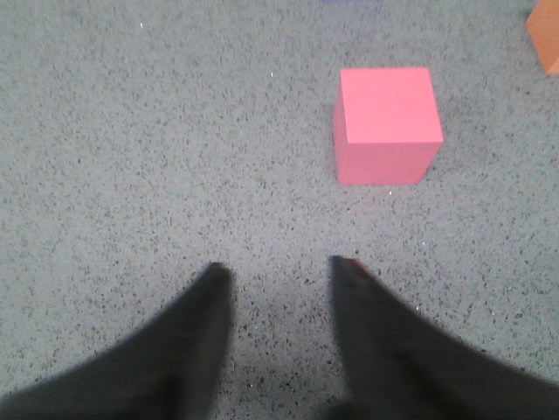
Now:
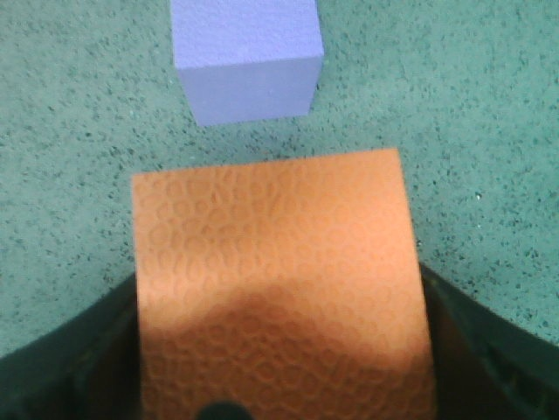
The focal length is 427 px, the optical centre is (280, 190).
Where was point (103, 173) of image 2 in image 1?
[273, 18]
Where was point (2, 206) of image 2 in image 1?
[221, 29]
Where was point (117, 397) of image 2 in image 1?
on the gripper
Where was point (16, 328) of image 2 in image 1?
[230, 79]
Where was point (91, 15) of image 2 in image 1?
out of view
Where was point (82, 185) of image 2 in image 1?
[262, 22]
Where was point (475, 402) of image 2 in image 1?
on the gripper
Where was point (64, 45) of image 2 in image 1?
out of view
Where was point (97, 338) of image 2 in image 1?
on the gripper
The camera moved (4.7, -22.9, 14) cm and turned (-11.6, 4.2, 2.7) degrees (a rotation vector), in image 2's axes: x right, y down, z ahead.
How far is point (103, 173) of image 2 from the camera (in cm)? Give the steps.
In image 1: (273, 18)
Lens distortion: small
Without the rotation = (273, 18) rotated by (11.6, -4.2, -2.7) degrees = (228, -93)
Disparity in y = -93 - 173 = -266 px
Pixels from centre = -93 - 190 = -283 px
Depth = (focal length * move down - pixels from centre * move ahead) / disparity = (427 * (-22.9) - (-283) * 14) / (-266) = (-9778.3 - (-3962)) / (-266) = -5816.3 / (-266) = 21.9 cm
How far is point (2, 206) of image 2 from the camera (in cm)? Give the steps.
In image 1: (221, 29)
Lens distortion: small
Without the rotation = (221, 29) rotated by (11.6, -4.2, -2.7) degrees = (170, -79)
Disparity in y = -79 - 206 = -285 px
Pixels from centre = -79 - 190 = -269 px
Depth = (focal length * move down - pixels from centre * move ahead) / disparity = (427 * (-22.9) - (-269) * 14) / (-285) = (-9778.3 - (-3766)) / (-285) = -6012.3 / (-285) = 21.1 cm
